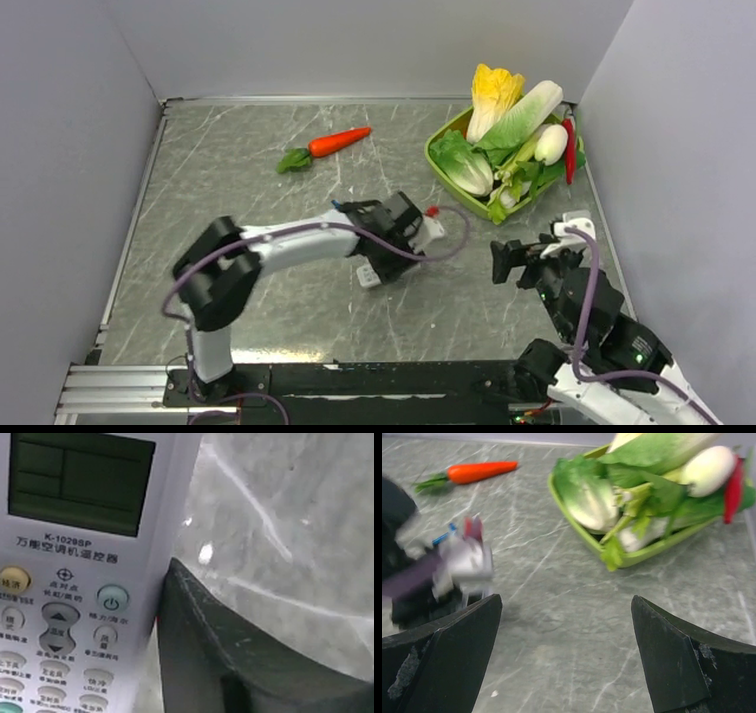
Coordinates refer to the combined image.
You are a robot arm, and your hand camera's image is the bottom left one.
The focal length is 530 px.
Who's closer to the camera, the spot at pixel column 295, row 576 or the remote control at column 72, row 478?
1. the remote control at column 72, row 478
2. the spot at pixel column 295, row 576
1. the remote control at column 72, row 478
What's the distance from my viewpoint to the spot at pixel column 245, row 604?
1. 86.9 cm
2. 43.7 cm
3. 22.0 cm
3. 22.0 cm
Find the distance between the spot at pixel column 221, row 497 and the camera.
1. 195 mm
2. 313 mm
1. 195 mm
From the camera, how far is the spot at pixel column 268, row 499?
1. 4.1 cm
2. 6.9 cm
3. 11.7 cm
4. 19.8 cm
4. 19.8 cm
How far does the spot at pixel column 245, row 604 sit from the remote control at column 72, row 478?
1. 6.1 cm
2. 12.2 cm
2. 12.2 cm
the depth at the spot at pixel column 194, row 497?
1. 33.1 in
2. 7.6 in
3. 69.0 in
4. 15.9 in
2. 7.6 in
